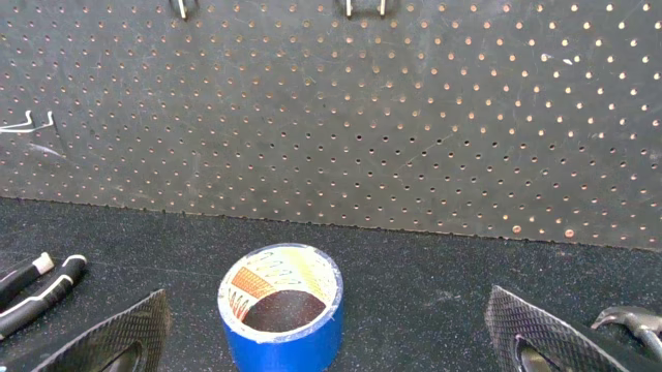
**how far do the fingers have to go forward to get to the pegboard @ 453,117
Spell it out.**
Twenty-three centimetres.

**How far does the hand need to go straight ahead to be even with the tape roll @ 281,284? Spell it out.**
Fifteen centimetres.

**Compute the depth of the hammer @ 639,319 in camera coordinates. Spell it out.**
Twenty-six centimetres.

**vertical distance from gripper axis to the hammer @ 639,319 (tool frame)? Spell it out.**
Down: fourteen centimetres.

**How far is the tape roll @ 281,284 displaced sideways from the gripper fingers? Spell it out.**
Left: four centimetres.

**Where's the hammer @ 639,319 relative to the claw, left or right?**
Right.

